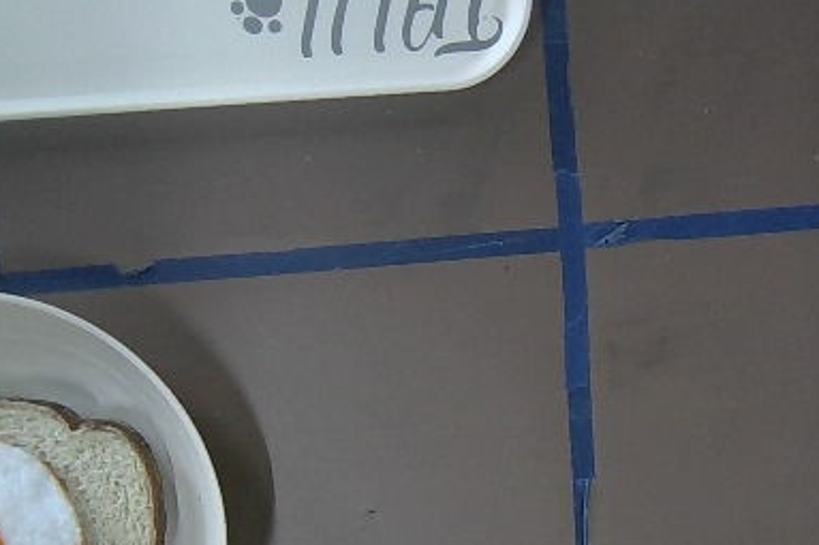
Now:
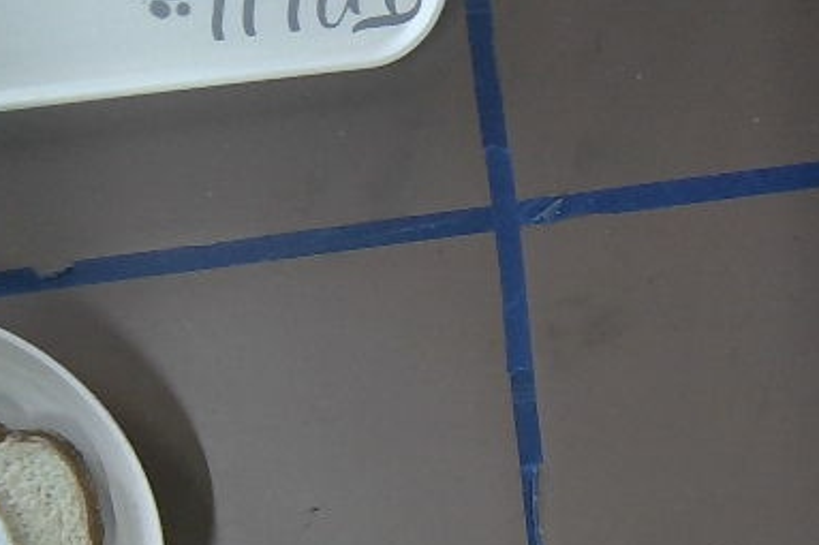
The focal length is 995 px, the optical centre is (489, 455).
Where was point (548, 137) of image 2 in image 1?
[617, 164]
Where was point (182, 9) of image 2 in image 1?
[274, 26]
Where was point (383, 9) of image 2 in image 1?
[465, 35]
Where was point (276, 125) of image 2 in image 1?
[358, 140]
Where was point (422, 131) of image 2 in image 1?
[496, 153]
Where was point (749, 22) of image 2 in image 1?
[816, 64]
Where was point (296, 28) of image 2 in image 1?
[381, 49]
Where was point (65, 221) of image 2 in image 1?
[149, 222]
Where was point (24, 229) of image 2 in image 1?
[110, 228]
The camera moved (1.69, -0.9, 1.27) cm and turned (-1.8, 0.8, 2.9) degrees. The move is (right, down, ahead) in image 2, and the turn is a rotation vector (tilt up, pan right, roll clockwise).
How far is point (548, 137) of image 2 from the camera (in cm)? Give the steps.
In image 1: (617, 164)
Lens distortion: small
Without the rotation = (617, 164) rotated by (1.8, -0.8, -2.9) degrees = (588, 124)
Disparity in x = 588 - 548 = 40 px
Pixels from centre = 588 - 489 = 99 px
Depth = (focal length * move right - pixels from centre * move ahead) / disparity = (995 * 1.69 - 99 * 1.27) / 40 = (1681.55 - 125.73) / 40 = 1555.82 / 40 = 38.9 cm
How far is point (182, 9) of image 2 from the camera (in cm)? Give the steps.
In image 1: (274, 26)
Lens distortion: small
Without the rotation = (274, 26) rotated by (1.8, -0.8, -2.9) degrees = (234, -1)
Disparity in x = 234 - 182 = 52 px
Pixels from centre = 234 - 489 = -255 px
Depth = (focal length * move right - pixels from centre * move ahead) / disparity = (995 * 1.69 - (-255) * 1.27) / 52 = (1681.55 - (-323.85)) / 52 = 2005.4 / 52 = 38.6 cm
